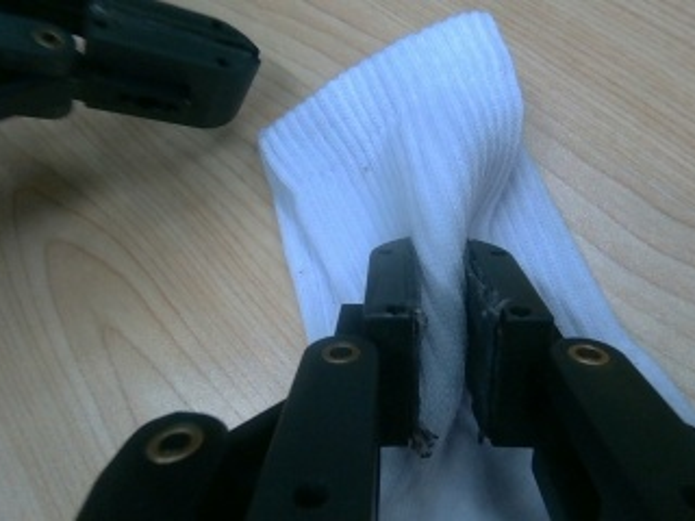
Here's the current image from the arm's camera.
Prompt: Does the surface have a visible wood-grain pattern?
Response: Yes, the surface has a visible wood-grain pattern.

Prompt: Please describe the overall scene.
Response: A black gripper pinches a white ribbed sock between its two jaws above a surface with a light wood grain. Part of another black mechanical component is visible in the upper left corner.

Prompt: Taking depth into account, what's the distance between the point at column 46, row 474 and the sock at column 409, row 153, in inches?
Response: 4.7 in

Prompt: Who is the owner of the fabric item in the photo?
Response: The photo does not show who owns it.

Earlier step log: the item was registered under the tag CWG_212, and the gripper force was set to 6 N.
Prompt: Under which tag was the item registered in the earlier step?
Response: The item was registered under the tag CWG_212.

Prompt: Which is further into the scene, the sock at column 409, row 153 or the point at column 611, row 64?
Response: the point at column 611, row 64

